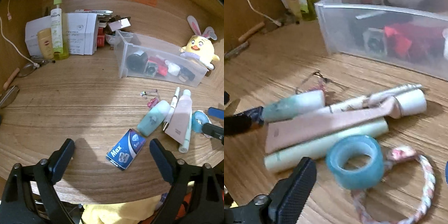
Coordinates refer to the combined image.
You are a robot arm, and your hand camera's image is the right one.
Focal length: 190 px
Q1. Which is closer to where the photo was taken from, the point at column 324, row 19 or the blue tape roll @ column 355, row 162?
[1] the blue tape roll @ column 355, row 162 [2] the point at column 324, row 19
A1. [1]

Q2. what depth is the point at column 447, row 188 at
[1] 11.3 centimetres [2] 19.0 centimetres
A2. [1]

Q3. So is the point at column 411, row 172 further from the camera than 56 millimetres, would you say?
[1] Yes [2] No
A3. [1]

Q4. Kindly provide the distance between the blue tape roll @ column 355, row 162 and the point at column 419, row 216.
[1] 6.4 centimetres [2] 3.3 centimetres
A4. [1]

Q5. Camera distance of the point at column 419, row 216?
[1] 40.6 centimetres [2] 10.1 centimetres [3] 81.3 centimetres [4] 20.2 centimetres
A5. [2]

